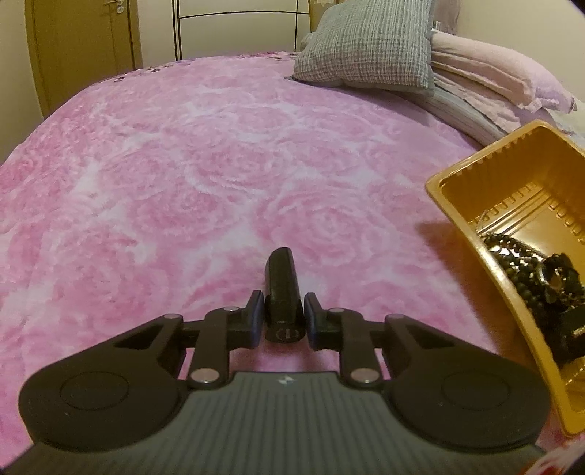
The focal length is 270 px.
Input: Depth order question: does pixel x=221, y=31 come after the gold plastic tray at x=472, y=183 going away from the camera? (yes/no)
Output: Yes.
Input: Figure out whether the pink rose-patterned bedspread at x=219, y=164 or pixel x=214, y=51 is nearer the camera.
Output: pink rose-patterned bedspread at x=219, y=164
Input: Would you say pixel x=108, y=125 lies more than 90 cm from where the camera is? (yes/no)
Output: No.
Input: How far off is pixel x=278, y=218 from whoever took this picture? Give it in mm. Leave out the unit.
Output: 253
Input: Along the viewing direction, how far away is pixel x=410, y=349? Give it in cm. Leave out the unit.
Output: 6.8
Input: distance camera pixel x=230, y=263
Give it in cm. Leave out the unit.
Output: 20.6
